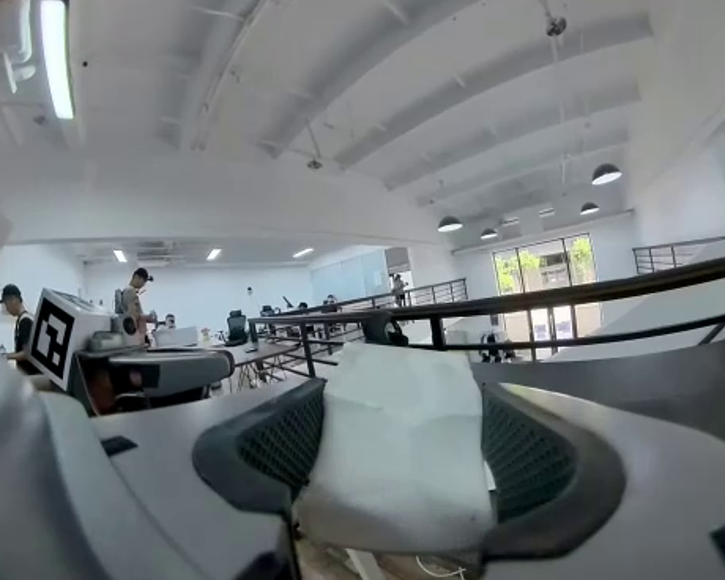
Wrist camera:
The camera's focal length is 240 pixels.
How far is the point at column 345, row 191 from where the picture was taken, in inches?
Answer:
Estimated at 197.2 inches.
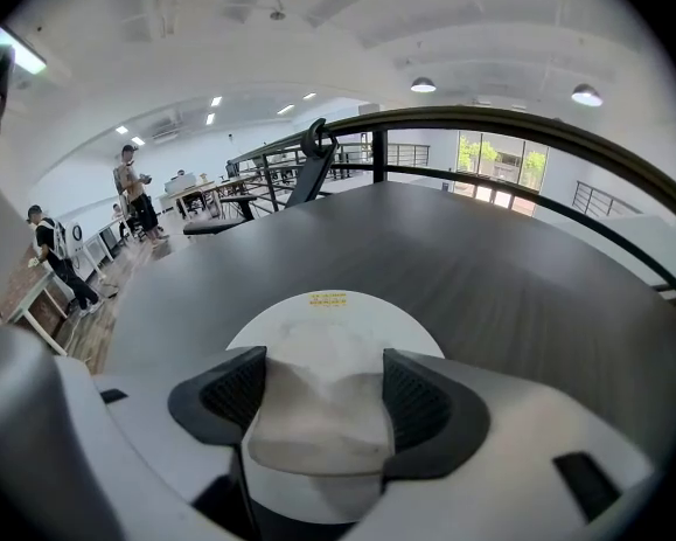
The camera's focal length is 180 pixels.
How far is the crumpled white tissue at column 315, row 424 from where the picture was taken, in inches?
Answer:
Estimated at 2.7 inches.
